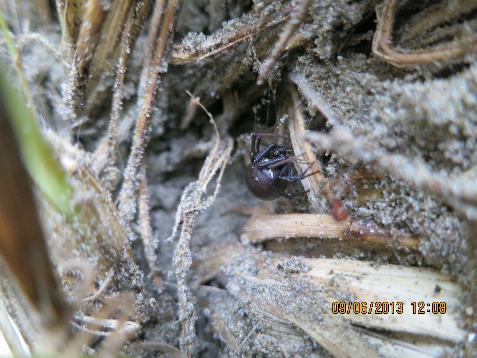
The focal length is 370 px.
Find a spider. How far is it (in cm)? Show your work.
Position in the image: (272, 169)
Opposite edges: (262, 133), (277, 196)
Size in pixels = √((277 - 262)² + (196 - 133)²) = 65 px
True size ≈ 1.7 cm
Distance from the camera = focal length × true size / size in pixels = 370 × 1.7 / 65 = 9.7 cm
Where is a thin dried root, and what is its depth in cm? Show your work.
Position in the image: (317, 229)
Opposite edges: (244, 225), (418, 239)
Size in pixels = √((418 - 244)² + (239 - 225)²) = 175 px
True size ≈ 3.5 cm
Distance from the camera = focal length × true size / size in pixels = 370 × 3.5 / 175 = 7.4 cm
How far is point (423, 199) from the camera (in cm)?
6.0
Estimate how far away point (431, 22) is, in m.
0.060
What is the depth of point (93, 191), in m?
0.064
